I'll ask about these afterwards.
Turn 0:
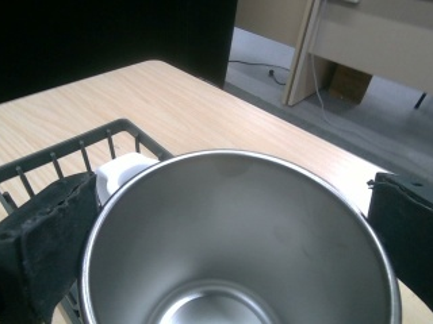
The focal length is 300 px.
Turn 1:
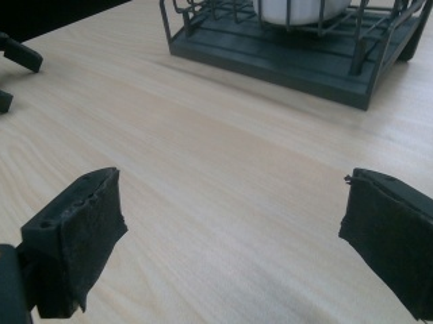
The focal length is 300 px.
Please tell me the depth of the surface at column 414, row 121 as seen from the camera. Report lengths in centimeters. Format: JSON {"value_cm": 21}
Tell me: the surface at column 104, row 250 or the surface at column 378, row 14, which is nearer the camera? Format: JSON {"value": "surface at column 104, row 250"}
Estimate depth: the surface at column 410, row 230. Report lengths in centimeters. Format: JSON {"value_cm": 7}
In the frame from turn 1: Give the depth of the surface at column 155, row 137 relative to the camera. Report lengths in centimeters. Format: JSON {"value_cm": 23}
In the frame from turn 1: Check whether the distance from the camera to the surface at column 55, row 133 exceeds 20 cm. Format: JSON {"value": true}
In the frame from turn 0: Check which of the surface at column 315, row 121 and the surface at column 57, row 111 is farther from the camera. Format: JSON {"value": "surface at column 315, row 121"}
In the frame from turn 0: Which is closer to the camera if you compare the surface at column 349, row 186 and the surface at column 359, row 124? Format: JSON {"value": "surface at column 349, row 186"}
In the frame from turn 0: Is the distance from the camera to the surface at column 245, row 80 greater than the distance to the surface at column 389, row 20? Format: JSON {"value": true}
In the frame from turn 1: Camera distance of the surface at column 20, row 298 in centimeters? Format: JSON {"value_cm": 5}
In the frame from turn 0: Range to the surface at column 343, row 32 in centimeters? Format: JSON {"value_cm": 141}
